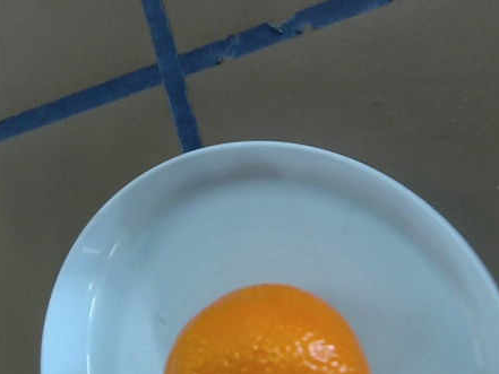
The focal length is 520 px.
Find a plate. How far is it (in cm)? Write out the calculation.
Location: (244, 209)
Edge pixels: (59, 274), (488, 274)
Size in pixels = 488 - 59 = 429 px
Actual size: about 16.7 cm
Distance from the camera = focal length * actual size / size in pixels = 520 * 16.7 / 429 = 20.2 cm
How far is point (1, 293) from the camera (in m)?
0.252
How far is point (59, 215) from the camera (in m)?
0.245
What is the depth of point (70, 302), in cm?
22.6
